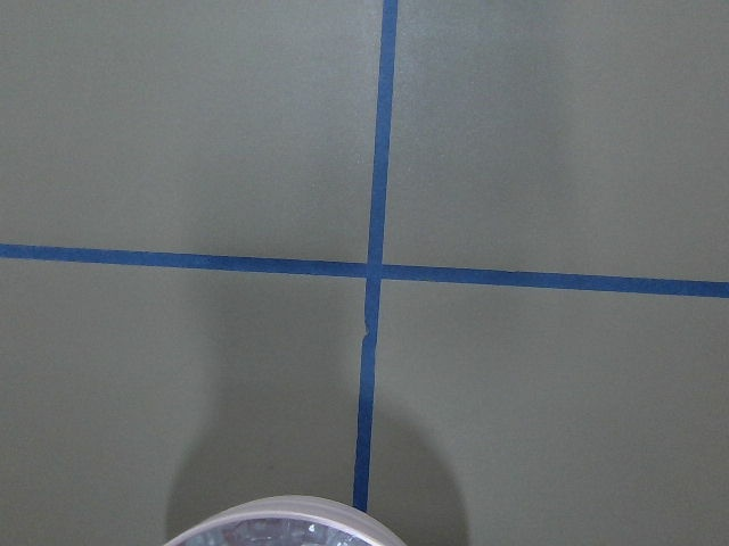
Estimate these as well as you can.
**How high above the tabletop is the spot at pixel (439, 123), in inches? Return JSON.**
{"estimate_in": 0.0}

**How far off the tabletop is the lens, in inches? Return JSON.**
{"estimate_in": 14.1}

